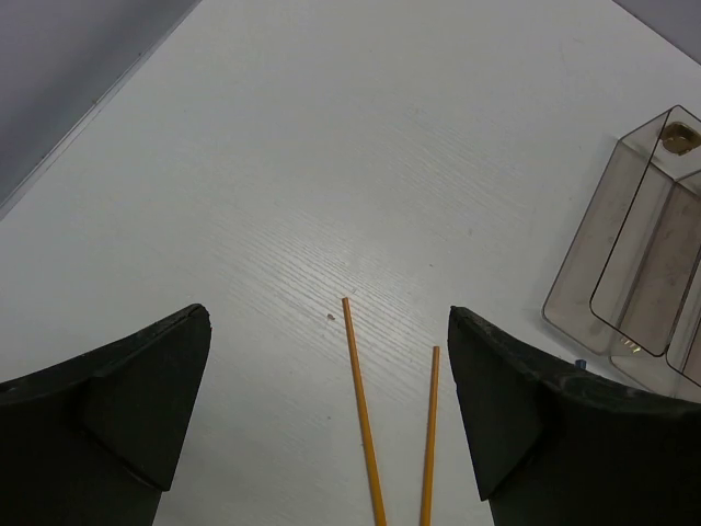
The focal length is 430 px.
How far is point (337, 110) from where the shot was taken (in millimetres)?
397

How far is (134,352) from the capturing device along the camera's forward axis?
98 millimetres

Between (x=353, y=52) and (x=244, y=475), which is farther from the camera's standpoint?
(x=353, y=52)

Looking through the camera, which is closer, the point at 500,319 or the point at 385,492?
the point at 385,492

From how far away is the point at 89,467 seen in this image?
8.0cm

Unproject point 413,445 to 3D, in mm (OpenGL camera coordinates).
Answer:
(58, -145, -348)

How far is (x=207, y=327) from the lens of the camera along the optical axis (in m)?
0.149

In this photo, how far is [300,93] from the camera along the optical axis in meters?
0.393

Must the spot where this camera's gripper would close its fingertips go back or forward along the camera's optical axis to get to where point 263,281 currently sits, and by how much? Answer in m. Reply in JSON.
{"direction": "forward", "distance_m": 0.203}

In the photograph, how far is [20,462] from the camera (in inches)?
2.50

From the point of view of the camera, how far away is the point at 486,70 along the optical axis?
0.438m

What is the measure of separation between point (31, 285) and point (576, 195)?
0.489 metres

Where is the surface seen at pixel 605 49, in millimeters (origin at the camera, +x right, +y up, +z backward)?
(294, 243, -476)

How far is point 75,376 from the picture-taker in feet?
0.274

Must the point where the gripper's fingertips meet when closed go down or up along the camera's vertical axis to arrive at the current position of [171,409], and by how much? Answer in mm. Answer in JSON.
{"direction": "down", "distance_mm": 22}

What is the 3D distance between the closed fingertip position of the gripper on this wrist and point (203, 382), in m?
0.217

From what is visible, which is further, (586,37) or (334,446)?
(586,37)

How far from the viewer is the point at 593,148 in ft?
1.461

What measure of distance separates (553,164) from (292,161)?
0.262 meters

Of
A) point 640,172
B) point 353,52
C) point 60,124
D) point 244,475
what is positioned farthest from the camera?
point 640,172

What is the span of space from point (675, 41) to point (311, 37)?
432mm

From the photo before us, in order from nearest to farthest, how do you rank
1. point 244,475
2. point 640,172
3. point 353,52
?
1. point 244,475
2. point 353,52
3. point 640,172

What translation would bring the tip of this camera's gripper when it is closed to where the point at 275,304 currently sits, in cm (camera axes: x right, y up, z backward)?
(-4.9, -1.3, -20.1)

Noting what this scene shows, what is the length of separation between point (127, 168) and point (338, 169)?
6.95 inches

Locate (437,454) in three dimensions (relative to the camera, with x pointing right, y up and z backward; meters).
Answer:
(0.078, -0.153, -0.350)

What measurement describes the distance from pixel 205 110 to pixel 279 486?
12.37 inches

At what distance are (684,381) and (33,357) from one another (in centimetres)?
56.6
